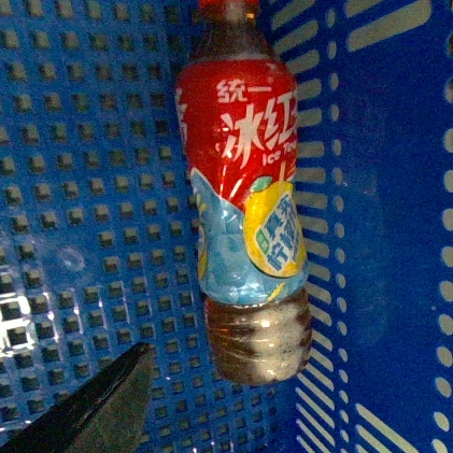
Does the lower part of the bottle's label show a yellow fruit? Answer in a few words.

Yes, it does.

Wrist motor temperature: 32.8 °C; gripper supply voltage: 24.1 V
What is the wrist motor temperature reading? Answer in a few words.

32.8 °C

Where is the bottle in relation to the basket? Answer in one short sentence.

The bottle is in the blue basket.

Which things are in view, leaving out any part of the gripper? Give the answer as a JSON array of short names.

["iced-tea bottle", "blue plastic basket"]

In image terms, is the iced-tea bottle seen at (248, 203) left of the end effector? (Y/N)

Y

